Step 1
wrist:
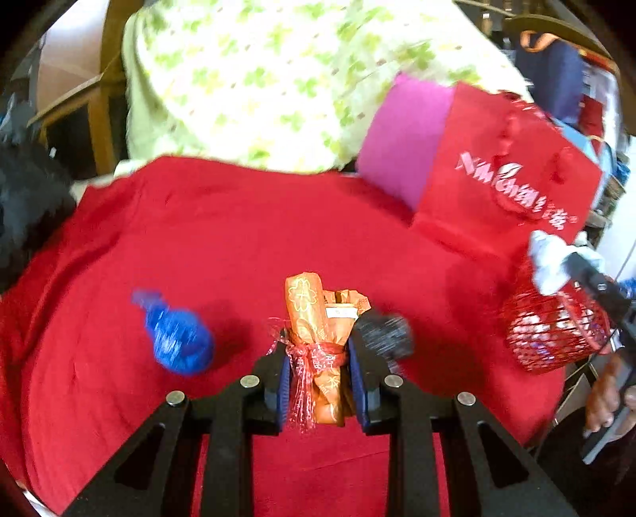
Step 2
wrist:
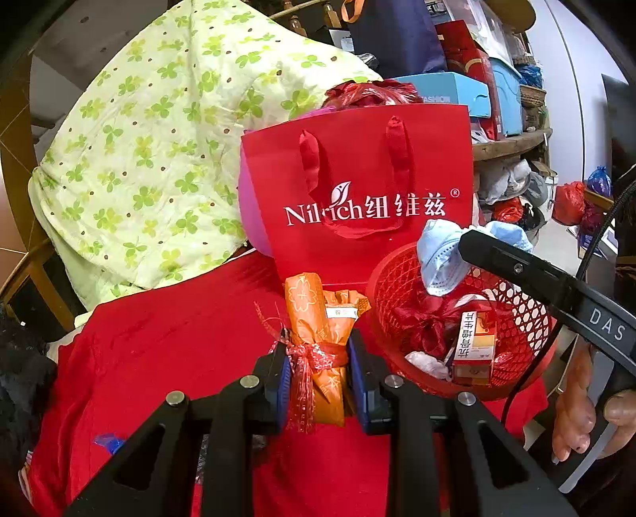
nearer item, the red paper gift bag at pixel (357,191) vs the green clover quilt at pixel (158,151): The red paper gift bag
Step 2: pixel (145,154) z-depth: 72.1 centimetres
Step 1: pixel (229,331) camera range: 28.0 centimetres
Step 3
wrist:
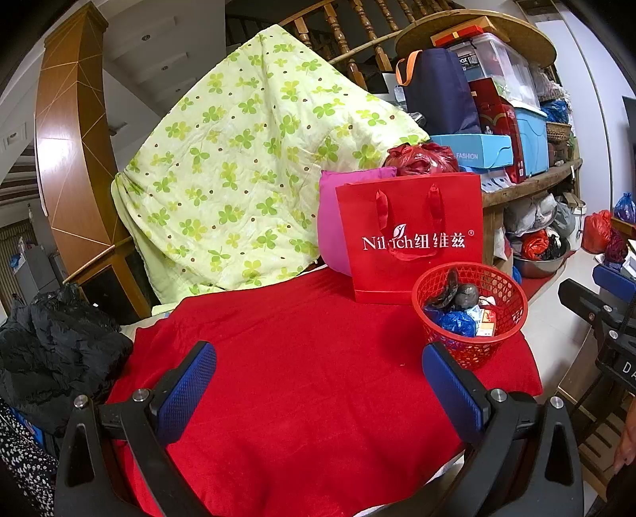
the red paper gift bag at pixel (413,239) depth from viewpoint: 54.7 centimetres
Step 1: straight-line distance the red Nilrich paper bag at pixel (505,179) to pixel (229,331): 53.1 centimetres
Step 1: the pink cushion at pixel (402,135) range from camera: 53.4 centimetres
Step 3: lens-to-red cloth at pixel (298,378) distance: 51.3 centimetres
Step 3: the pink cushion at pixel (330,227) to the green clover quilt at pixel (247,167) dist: 59.2 centimetres
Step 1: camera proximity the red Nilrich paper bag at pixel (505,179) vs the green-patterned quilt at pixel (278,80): The red Nilrich paper bag
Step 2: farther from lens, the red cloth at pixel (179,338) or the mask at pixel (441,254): The red cloth
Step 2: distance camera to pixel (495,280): 28.9 centimetres
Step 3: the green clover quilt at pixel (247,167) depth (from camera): 109.1 centimetres
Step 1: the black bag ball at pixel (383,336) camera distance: 25.4 centimetres
